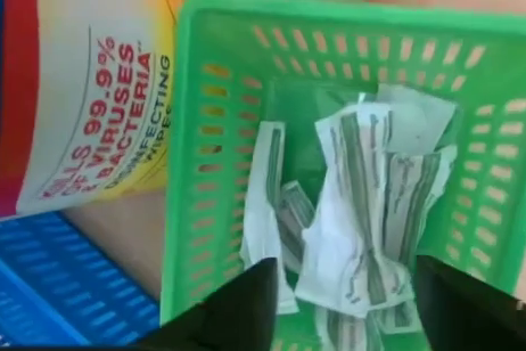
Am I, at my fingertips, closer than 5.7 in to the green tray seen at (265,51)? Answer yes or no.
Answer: yes
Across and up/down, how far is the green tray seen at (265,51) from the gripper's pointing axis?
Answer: left: 1.1 in; up: 2.4 in
